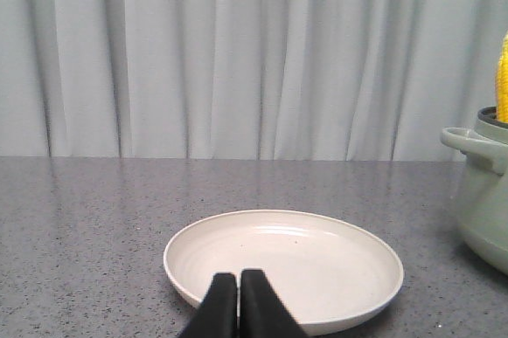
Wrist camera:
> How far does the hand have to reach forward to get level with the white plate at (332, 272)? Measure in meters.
0.223 m
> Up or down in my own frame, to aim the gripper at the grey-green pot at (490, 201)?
down
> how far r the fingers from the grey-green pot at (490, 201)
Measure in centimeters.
32.7 cm
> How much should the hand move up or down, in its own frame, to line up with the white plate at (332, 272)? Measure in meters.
down by 0.133 m
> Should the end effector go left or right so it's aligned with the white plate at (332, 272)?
right
